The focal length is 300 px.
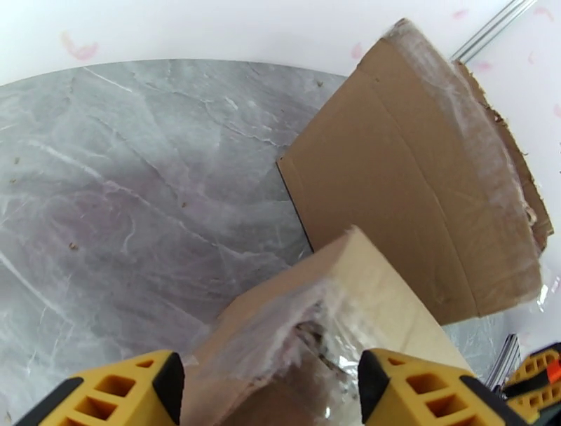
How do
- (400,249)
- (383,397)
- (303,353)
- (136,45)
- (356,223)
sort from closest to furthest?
(383,397) → (303,353) → (400,249) → (356,223) → (136,45)

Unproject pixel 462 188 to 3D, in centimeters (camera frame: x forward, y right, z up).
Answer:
(17.0, 12.9, 2.1)

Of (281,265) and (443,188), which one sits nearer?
(443,188)

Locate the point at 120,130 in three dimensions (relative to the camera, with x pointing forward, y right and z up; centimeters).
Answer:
(27.6, -16.7, 9.6)

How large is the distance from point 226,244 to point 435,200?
0.629ft

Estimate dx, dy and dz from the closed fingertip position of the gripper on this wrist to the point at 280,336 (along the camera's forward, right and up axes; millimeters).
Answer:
(8, 0, 7)

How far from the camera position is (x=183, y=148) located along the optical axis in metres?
0.30

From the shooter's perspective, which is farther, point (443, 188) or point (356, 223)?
point (356, 223)

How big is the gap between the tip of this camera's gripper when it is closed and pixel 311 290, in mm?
34

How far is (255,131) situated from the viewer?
0.36 m

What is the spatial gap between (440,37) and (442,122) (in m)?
0.54

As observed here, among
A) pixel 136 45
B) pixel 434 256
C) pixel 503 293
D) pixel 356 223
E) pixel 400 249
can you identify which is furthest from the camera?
pixel 136 45

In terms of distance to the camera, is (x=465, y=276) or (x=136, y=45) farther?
(x=136, y=45)

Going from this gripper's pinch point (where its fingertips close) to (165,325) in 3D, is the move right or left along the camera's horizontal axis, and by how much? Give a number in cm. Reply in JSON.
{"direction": "left", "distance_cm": 9.4}

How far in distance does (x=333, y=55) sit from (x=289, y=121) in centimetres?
19.7

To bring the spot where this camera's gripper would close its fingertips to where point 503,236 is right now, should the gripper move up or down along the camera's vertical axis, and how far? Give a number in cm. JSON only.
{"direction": "up", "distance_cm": 3.7}

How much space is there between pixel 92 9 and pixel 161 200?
251 mm

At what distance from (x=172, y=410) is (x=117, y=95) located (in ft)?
1.11

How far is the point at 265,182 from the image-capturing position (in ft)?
1.10

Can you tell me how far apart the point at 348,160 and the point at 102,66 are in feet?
1.08

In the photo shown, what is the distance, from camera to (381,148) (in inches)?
8.85

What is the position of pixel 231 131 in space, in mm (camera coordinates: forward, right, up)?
(344, -51, 107)

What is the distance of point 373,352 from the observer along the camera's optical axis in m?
0.08

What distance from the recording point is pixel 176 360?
0.270ft

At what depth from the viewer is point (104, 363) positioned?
0.19 metres

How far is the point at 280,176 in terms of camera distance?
350 mm

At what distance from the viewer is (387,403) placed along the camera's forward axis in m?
0.07
